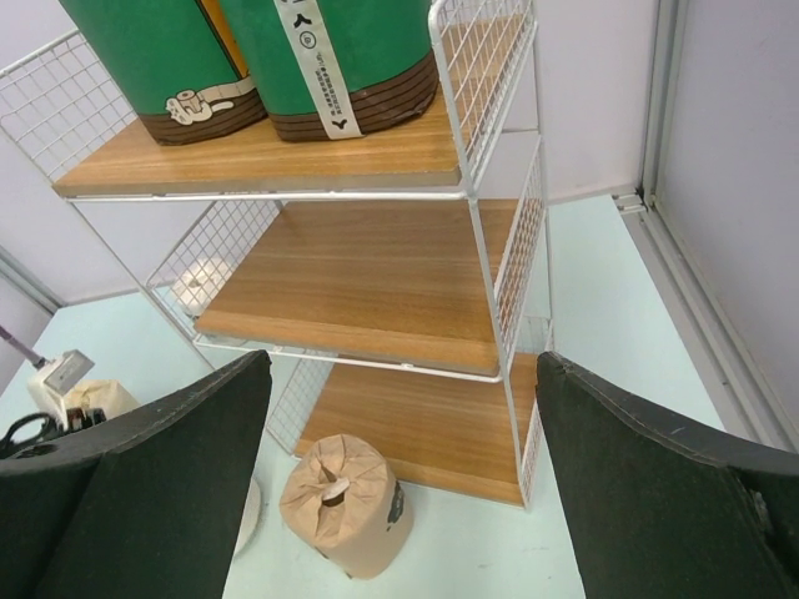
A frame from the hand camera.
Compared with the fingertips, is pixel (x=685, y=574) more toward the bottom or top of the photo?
Pixel (x=685, y=574) is closer to the bottom edge than the fingertips.
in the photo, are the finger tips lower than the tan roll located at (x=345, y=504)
No.
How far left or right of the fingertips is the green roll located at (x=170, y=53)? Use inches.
About 5.2 in to the left.
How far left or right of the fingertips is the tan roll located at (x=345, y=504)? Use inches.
About 2.1 in to the left.
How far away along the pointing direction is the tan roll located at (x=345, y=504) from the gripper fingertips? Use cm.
Something like 5.6 cm.
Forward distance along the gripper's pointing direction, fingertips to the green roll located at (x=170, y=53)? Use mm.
204 mm in the pointing direction.
